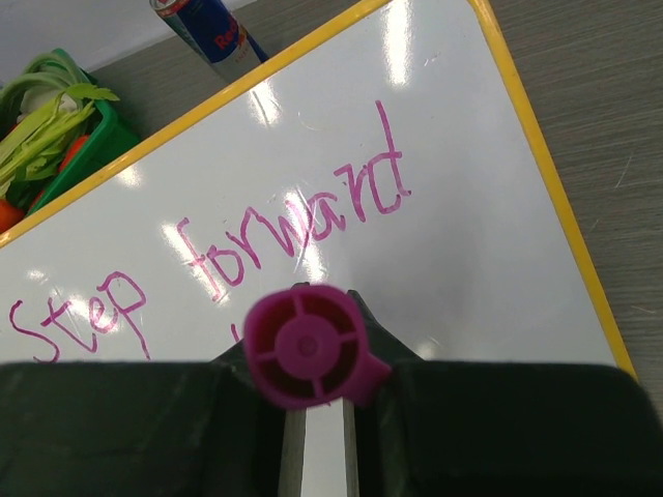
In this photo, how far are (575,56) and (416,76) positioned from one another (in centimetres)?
22.8

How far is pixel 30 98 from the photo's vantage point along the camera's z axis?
0.546 m

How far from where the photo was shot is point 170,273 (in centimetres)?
21.6

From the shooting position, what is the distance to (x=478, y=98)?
0.167 meters

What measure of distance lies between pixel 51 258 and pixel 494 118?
23.8 centimetres

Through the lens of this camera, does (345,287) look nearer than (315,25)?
Yes

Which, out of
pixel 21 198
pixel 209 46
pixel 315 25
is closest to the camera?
pixel 209 46

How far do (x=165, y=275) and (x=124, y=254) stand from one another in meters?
0.024

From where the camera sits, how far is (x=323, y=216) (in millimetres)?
196

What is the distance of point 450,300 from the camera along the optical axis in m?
0.204

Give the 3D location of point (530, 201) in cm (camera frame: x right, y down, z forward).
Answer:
(8.6, -2.0, 17.6)

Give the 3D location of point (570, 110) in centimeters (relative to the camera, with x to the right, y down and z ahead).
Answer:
(18.0, -10.5, 30.5)

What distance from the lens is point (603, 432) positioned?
3.1 cm

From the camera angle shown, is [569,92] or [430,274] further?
[569,92]

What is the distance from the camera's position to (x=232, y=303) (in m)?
0.221

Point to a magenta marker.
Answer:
(308, 347)

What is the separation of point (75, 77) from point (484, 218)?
545 mm

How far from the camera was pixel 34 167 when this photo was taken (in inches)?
19.66
